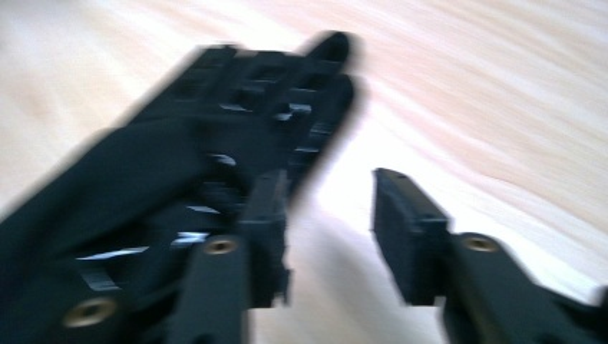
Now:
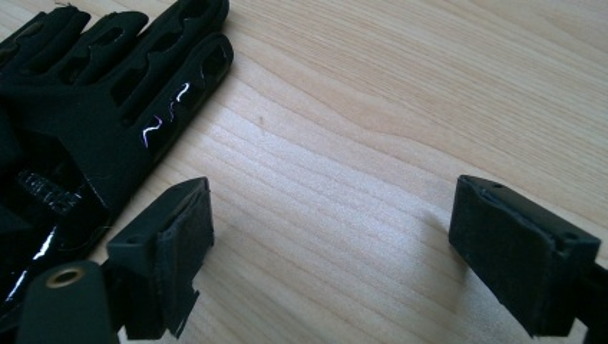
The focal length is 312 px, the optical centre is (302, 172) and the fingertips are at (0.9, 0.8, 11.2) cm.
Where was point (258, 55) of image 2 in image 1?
[382, 97]
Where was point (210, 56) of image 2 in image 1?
[344, 97]
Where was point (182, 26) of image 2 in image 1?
[321, 67]
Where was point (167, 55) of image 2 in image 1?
[308, 92]
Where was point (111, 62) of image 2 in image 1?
[264, 95]
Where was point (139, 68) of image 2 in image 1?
[288, 102]
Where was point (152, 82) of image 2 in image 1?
[298, 115]
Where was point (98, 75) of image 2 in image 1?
[257, 107]
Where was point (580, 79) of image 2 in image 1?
out of view
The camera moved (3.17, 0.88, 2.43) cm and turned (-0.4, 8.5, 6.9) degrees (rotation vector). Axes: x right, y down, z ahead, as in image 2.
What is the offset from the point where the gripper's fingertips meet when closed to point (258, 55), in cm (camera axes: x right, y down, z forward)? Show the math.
In image 1: (382, 97)
Lens distortion: small
Without the rotation = (382, 97) rotated by (0.4, -8.5, -6.9) degrees = (325, 90)
Shift in x = 325 − 258 = 67 px
Pixels from centre = 325 − 302 = 23 px
Depth = (focal length × move right − pixels from centre × move ahead) / shift = (312 × 3.17 − 23 × 2.43) / 67 = (989.04 − 55.89) / 67 = 933.15 / 67 = 13.9 cm
Right of the camera = (x − centre x) × depth / focal length = (258 − 302) × 13.9 / 312 = -2.0 cm
Down from the camera = (y − centre y) × depth / focal length = (55 − 172) × 13.9 / 312 = -5.2 cm
From the fingertips = (right, down, depth) − fingertips = (-2.0, -5.2, 13.9) − (0.9, 0.8, 11.2) = (-2.9, -6.0, 2.7) cm
Is that point where the fingertips would close? no
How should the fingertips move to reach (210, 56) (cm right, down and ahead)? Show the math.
In image 1: (344, 97)
Lens distortion: small
Without the rotation = (344, 97) rotated by (0.4, -8.5, -6.9) degrees = (288, 94)
Shift in x = 288 − 210 = 78 px
Pixels from centre = 288 − 302 = -14 px
Depth = (focal length × move right − pixels from centre × move ahead) / shift = (312 × 3.17 − (-14) × 2.43) / 78 = (989.04 − (-34.02)) / 78 = 1023.06 / 78 = 13.1 cm
Right of the camera = (x − centre x) × depth / focal length = (210 − 302) × 13.1 / 312 = -3.9 cm
Down from the camera = (y − centre y) × depth / focal length = (56 − 172) × 13.1 / 312 = -4.9 cm
From the fingertips = (right, down, depth) − fingertips = (-3.9, -4.9, 13.1) − (0.9, 0.8, 11.2) = (-4.8, -5.7, 1.9) cm
Is that point where the fingertips would close? no
